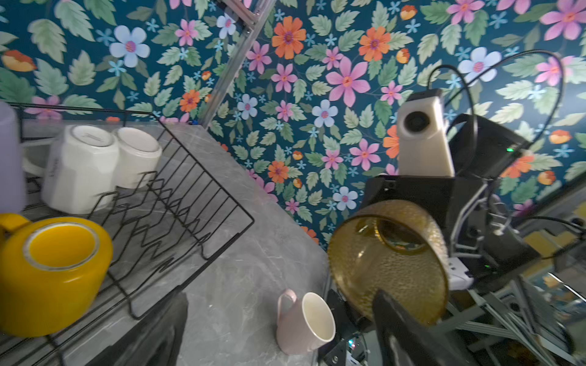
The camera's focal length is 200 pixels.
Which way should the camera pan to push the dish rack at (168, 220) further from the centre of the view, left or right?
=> right
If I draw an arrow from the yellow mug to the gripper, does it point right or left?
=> right
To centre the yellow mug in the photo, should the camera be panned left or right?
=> left
